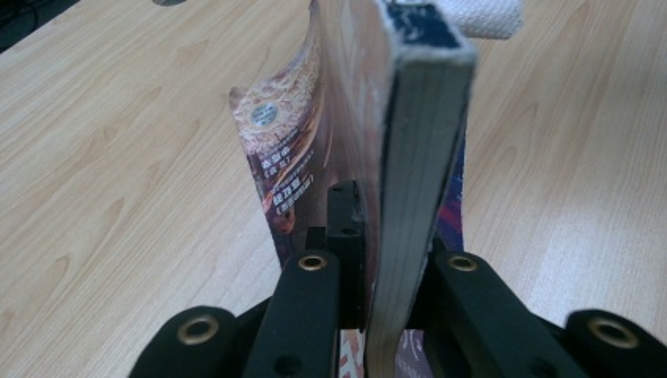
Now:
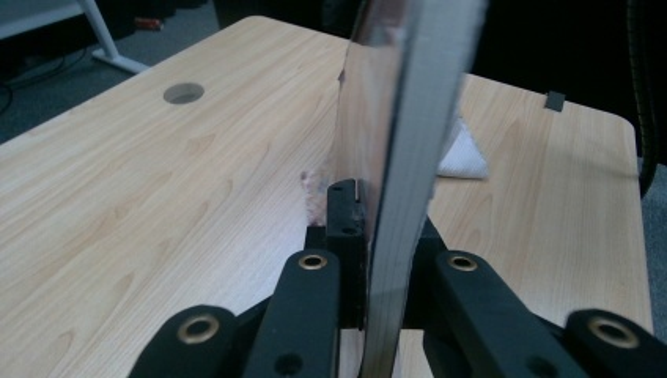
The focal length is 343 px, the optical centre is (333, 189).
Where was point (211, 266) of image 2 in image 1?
[202, 191]
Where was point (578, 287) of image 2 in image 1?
[636, 217]
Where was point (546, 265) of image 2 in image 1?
[598, 190]
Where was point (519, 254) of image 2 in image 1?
[564, 176]
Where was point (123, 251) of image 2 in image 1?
[113, 175]
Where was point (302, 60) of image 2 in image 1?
out of view
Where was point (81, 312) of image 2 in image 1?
[75, 237]
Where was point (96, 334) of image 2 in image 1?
[90, 259]
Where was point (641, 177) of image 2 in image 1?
out of view
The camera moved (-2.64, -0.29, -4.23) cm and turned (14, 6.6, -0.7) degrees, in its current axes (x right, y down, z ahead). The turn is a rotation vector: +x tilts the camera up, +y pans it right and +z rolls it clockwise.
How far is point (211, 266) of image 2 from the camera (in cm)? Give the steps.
Same point in image 1: (202, 191)
Lens distortion: small
Corrected for the turn = (202, 191) rotated by (-14, -6.6, 0.7) degrees = (148, 277)
Parallax in x = 148 − 211 = -63 px
Pixels from centre = 148 − 333 = -185 px
Depth = (focal length × move right − pixels from centre × move ahead) / parallax = (343 × (-2.64) − (-185) × (-4.23)) / (-63) = (-905.52 − 782.55) / (-63) = -1688.07 / (-63) = 26.8 cm
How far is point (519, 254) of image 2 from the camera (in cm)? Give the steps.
Same point in image 1: (564, 176)
Lens distortion: small
Corrected for the turn = (564, 176) rotated by (-14, -6.6, 0.7) degrees = (514, 261)
Parallax in y = 261 − 254 = 7 px, too small to triangulate
Estimated depth ≈ 29.0 cm
